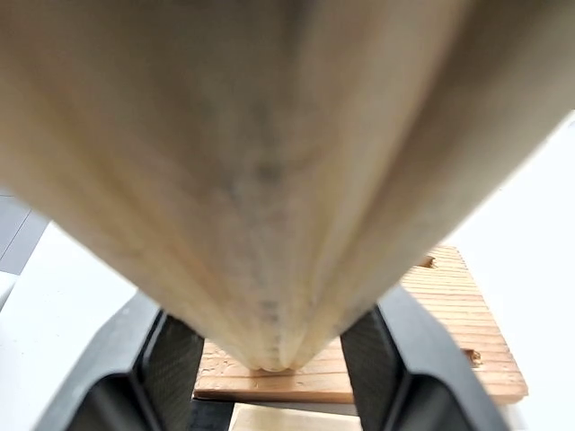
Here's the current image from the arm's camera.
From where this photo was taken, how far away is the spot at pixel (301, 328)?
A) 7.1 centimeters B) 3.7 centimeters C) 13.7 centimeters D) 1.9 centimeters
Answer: A
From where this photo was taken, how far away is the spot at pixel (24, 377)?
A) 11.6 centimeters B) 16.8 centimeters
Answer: B
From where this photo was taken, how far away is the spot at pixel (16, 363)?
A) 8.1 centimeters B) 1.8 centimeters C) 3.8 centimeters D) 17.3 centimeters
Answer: D
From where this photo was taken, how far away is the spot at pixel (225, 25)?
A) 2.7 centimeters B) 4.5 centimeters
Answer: A
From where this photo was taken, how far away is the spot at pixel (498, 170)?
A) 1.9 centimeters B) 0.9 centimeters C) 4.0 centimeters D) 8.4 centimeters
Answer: C
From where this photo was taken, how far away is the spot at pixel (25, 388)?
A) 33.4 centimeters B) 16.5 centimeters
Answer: B
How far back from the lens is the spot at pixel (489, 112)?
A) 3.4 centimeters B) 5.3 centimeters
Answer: A
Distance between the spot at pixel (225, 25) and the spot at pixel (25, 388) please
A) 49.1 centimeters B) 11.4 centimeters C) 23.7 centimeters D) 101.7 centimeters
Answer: C
